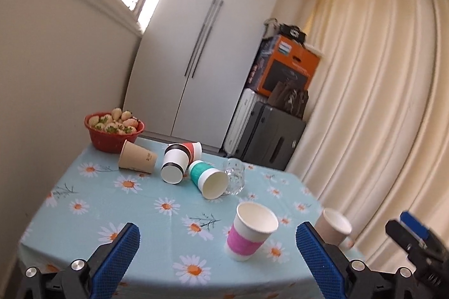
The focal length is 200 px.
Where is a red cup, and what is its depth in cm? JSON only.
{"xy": [193, 148], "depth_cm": 54.7}
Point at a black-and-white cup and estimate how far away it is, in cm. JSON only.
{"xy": [173, 161], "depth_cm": 45.7}
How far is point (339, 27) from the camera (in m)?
1.081
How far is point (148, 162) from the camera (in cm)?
44.3
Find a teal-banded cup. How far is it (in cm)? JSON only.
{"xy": [208, 178], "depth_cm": 43.8}
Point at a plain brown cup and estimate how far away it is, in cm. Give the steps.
Pixel: (137, 157)
Edges: (134, 171), (141, 146)
Size in pixels = sqrt((141 - 134)^2 + (171 - 146)^2) = 26 px
Actual size ≈ 6.1 cm
Depth = focal length * actual size / size in pixels = 200 * 6.1 / 26 = 46.9 cm
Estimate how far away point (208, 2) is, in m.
1.212
